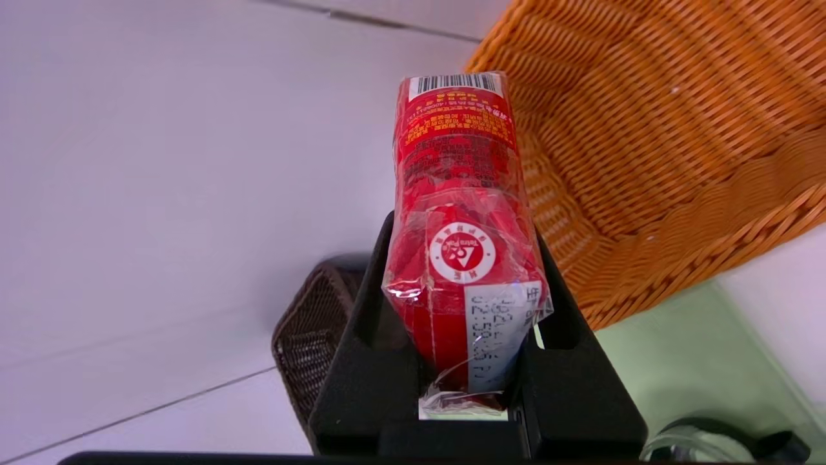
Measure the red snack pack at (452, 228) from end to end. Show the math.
Actual size ≈ 8.0 cm
Edges: (422, 77), (486, 391)
Size in the image = √((486 − 422)² + (391 − 77)²) = 320 px
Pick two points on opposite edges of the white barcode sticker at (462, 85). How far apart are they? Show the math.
Actual size ≈ 2.4 cm
Edges: (409, 88), (500, 83)
Size in the image = √((500 − 409)² + (88 − 83)²) = 91 px
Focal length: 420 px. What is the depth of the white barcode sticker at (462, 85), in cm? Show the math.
Distance = focal length × actual size ÷ size in the image = 420 × 2.4 ÷ 91 = 11.1 cm
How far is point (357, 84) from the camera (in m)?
0.283
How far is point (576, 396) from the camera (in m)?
0.074
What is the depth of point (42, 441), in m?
0.607
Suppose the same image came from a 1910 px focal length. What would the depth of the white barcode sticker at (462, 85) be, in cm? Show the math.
Distance = focal length × actual size ÷ size in the image = 1910 × 2.4 ÷ 91 = 50.4 cm
